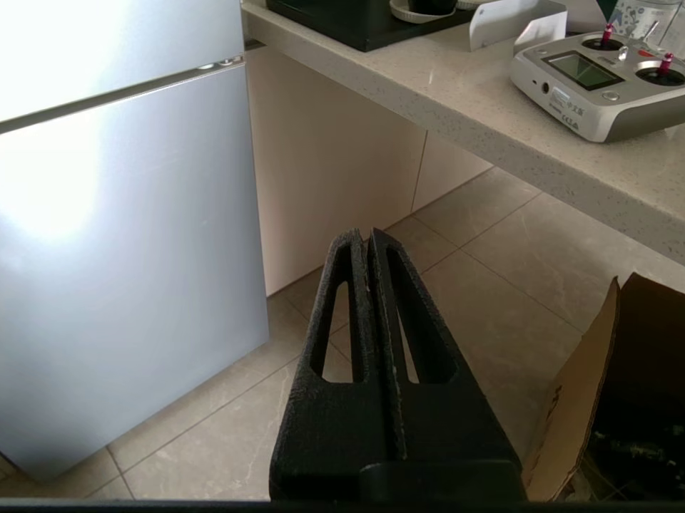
what depth is the tiled floor at 474,286 at
Report lengths in m. A rough figure will do. 1.5 meters.
point 626,63 further than 0.7 meters from cam
Reply YES or NO. NO.
How much distance separates the camera from point 300,21? Report lengths in m. A rough figure will do. 0.7 meters.
